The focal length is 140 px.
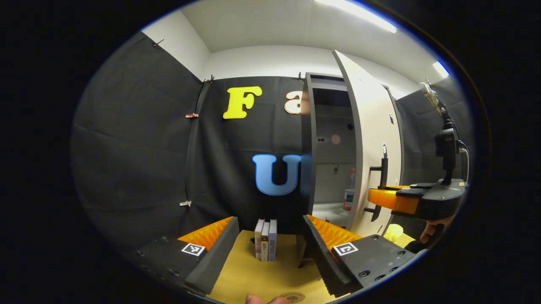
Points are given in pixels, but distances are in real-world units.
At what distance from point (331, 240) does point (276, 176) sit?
771 mm

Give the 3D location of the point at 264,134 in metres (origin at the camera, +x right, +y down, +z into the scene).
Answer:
(-0.029, -0.145, 0.876)

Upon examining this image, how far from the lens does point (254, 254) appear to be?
541mm

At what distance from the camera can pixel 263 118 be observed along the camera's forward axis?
887 mm

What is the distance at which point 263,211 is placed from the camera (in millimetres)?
842

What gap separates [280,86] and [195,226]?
1.389 m

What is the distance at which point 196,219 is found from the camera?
2.688 ft

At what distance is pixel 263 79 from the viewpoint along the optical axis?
3.024 feet

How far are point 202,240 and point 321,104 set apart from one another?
0.774 metres

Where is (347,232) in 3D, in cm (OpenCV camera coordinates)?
(7.1, 8.2, 8.8)

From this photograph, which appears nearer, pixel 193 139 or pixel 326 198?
pixel 326 198

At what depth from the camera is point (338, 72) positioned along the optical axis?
0.898 metres

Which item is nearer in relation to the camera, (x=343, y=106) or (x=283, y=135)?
(x=343, y=106)

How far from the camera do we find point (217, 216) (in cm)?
86.1

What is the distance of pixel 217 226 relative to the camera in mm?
115

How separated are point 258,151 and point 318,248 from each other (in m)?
0.808

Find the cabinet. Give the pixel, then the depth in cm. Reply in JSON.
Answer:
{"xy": [334, 139], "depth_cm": 65.7}
